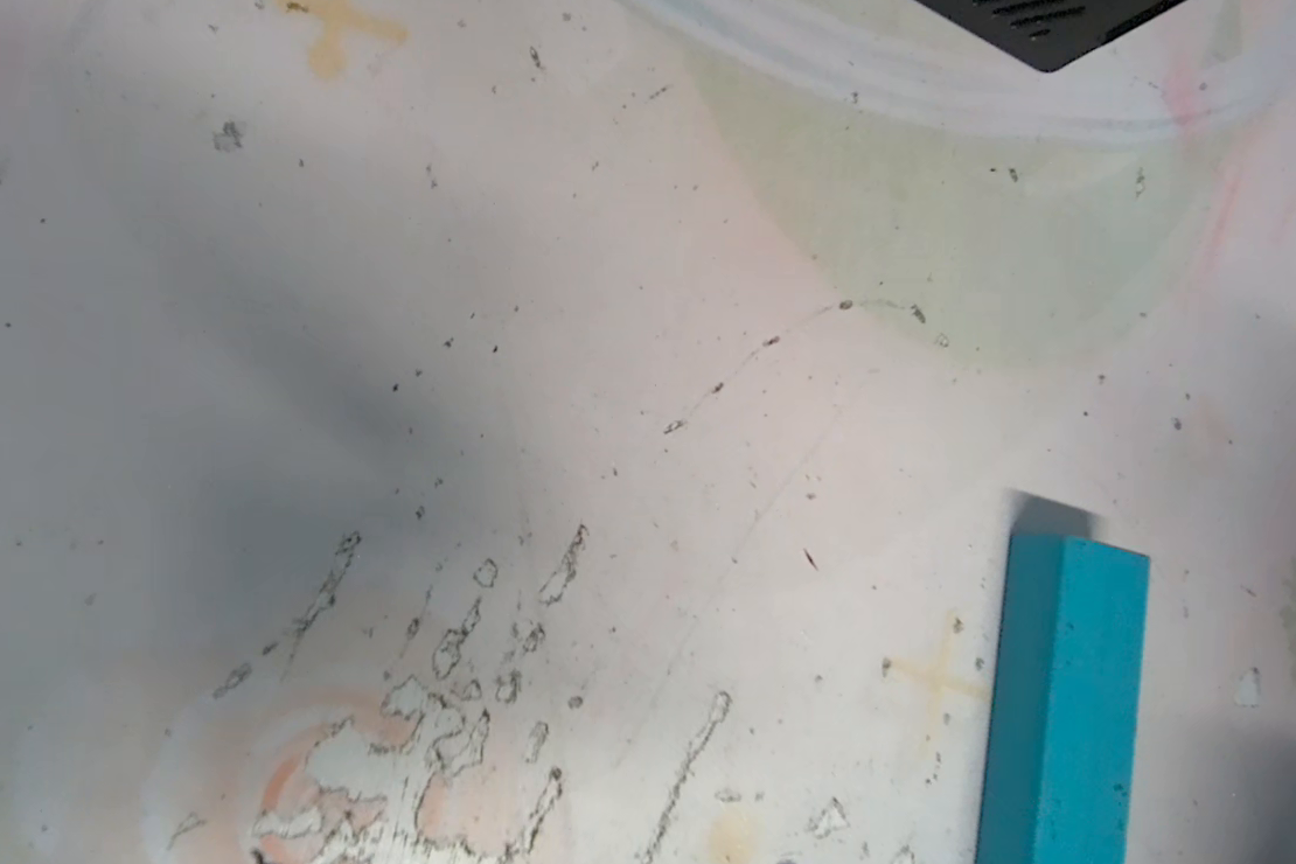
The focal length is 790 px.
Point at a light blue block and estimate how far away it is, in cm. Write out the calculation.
Position in the image: (1070, 641)
Edge pixels: (988, 747), (1132, 762)
Span in the image = sqrt((1132 - 988)^2 + (762 - 747)^2) = 145 px
True span: about 3.2 cm
Depth = focal length * true span / span in the image = 790 * 3.2 / 145 = 17.4 cm
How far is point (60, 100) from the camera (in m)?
0.13
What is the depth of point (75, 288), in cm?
12.9
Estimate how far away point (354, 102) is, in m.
0.14
